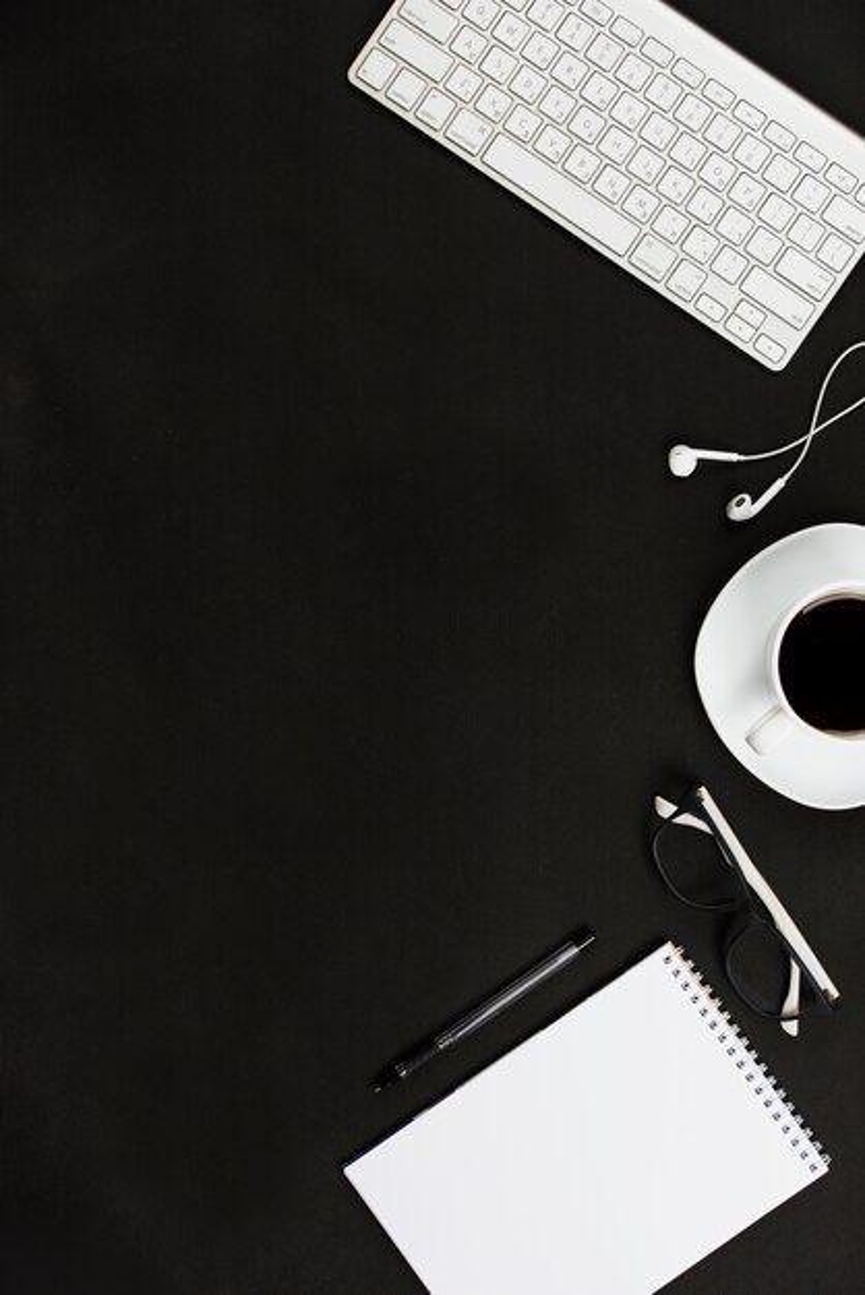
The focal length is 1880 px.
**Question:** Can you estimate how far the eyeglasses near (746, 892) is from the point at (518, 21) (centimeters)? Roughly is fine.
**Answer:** Around 47cm

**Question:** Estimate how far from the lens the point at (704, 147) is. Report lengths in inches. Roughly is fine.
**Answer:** Around 39in

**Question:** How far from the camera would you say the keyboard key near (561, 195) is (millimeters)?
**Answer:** Around 990mm

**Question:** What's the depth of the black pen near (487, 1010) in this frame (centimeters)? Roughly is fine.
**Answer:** Around 99cm

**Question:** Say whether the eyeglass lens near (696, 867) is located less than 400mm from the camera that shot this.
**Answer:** Nope

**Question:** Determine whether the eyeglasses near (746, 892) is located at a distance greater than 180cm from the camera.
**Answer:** Nope

